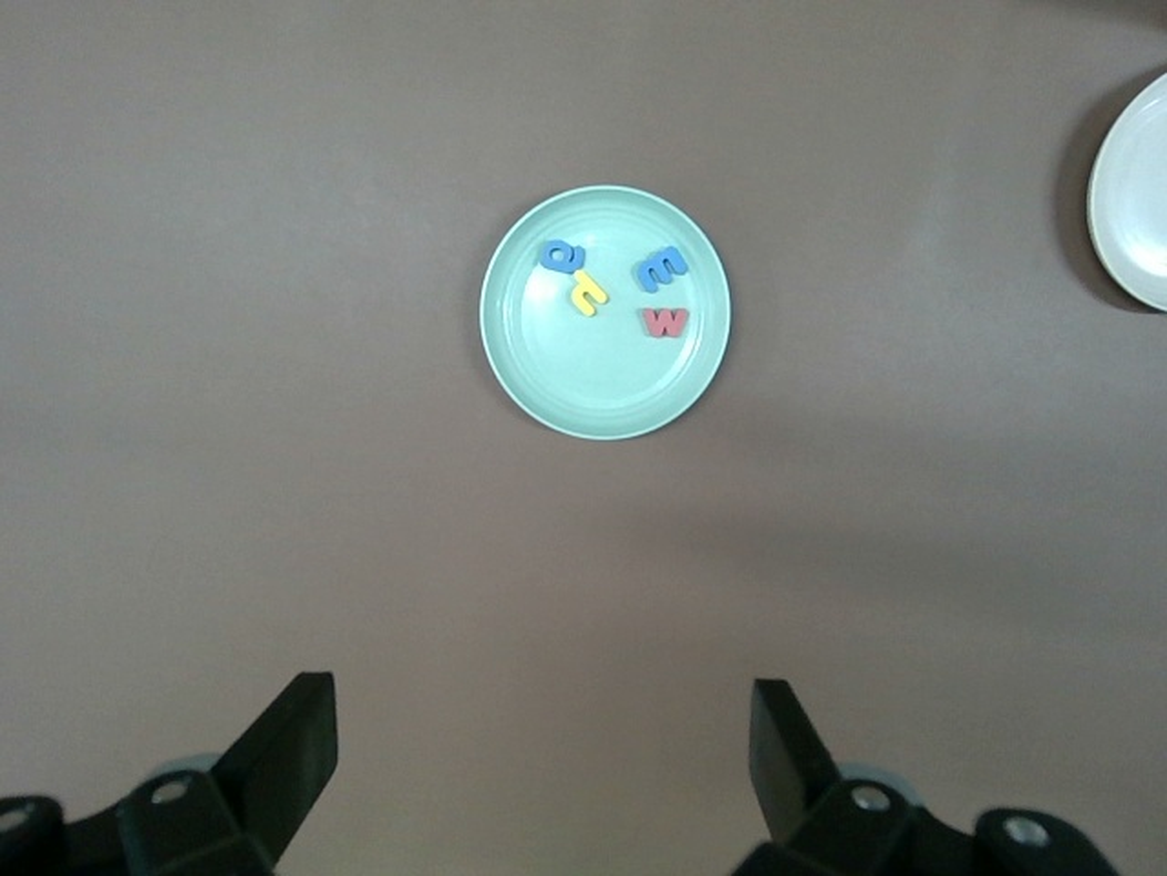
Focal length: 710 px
**Looking at the picture, what's the actual width of the green plate? I need it in centimeters. Leave out the unit.**
20.0

